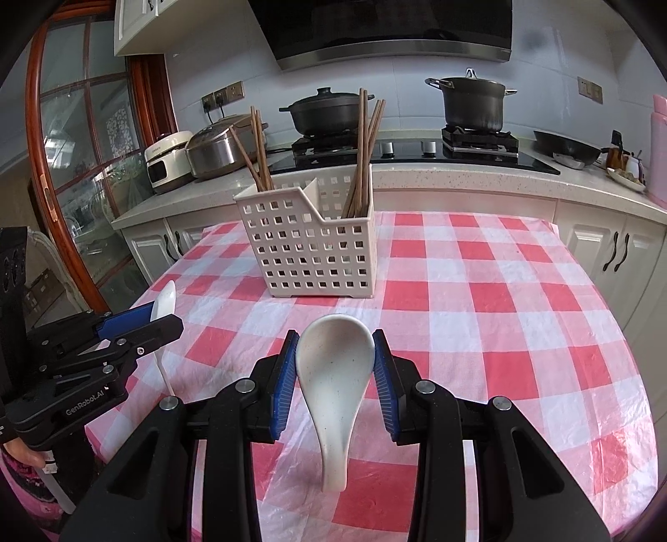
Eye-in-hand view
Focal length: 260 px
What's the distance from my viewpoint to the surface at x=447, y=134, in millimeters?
624

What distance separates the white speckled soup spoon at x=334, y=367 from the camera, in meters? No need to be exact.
0.11

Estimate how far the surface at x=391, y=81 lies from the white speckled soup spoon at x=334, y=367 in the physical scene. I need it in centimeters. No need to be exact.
108

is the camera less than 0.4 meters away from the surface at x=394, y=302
yes

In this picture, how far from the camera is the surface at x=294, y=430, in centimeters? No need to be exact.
19

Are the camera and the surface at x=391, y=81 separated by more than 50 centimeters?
yes

